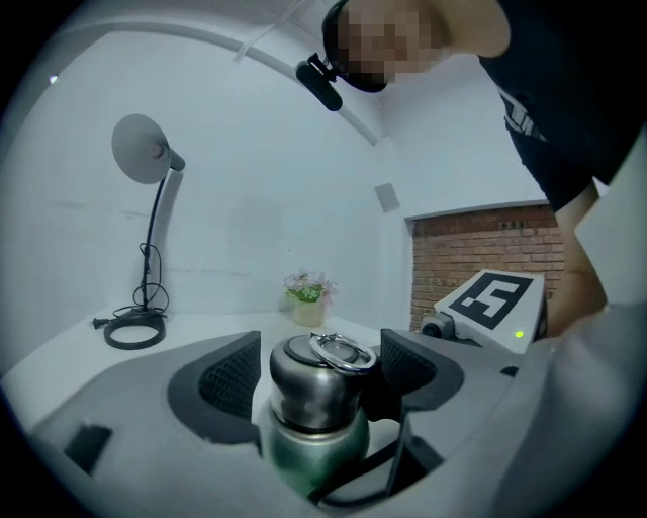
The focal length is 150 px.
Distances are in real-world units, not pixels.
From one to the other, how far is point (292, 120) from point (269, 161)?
0.34 m

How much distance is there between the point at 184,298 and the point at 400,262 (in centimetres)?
124.1

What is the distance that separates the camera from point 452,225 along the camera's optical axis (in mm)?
958

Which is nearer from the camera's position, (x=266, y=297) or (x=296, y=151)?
(x=266, y=297)

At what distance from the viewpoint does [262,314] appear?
1.701 feet

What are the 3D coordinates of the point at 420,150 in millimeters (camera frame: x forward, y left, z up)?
(1008, -831, 940)

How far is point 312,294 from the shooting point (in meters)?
0.43

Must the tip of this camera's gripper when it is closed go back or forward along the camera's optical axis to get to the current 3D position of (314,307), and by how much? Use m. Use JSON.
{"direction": "forward", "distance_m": 0.344}

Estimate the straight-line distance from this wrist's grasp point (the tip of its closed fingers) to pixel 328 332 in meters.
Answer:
0.36

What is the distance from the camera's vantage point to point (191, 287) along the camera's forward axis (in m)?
0.38

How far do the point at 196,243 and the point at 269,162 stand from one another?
0.44m

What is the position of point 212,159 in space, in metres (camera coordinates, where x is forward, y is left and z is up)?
(0.416, 0.396, 0.361)

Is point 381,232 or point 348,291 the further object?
point 381,232

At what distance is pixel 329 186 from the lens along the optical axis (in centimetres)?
79.5

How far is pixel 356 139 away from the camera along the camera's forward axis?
3.383ft

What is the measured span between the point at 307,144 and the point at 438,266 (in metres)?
1.24

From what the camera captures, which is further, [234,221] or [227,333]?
[234,221]

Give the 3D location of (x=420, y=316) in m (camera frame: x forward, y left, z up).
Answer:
(1.087, -0.796, -0.466)

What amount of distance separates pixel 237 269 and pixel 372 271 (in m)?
0.87

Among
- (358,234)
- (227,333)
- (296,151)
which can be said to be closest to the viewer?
(227,333)

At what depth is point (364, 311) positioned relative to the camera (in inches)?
38.43

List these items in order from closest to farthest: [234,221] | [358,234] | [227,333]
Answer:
1. [227,333]
2. [234,221]
3. [358,234]

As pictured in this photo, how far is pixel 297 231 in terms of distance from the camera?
65.4 centimetres

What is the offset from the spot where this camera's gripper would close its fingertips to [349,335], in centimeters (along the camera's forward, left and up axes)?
(30.5, -6.8, -16.9)

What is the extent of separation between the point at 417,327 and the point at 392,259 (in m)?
0.62

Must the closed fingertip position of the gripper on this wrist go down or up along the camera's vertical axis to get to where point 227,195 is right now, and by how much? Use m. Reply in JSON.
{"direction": "up", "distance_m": 0.279}

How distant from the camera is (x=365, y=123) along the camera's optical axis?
1015 millimetres
